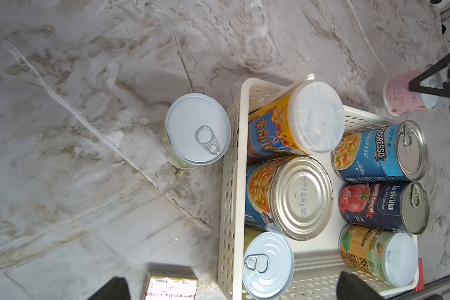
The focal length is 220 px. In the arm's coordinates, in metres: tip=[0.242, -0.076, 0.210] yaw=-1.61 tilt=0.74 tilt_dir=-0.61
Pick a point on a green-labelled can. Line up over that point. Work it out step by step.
Green-labelled can: pixel (197, 130)
Spot straight below the gripper: (163, 227)
Offset right in the picture ~ 0.022 m
Offset up in the picture ~ 0.103 m
Picture right, in the arm's axes = (cos(yaw), sin(yaw)) = (cos(-1.61), sin(-1.61)) = (-0.039, -0.999)
Picture up, in the arm's axes = (-sin(yaw), cos(yaw)) = (0.999, -0.039)
Move = offset right * picture right + offset up * picture up = 0.022 * (-0.039, -0.999) + 0.103 * (0.999, -0.039) = (0.102, -0.026) m
New position = tip + move = (0.242, -0.076) + (0.102, -0.026) = (0.344, -0.102) m
Distance to move = sqrt(0.102**2 + (-0.026)**2) = 0.105 m
Lined up already (within 0.02 m)? 0.105 >= 0.02, so no
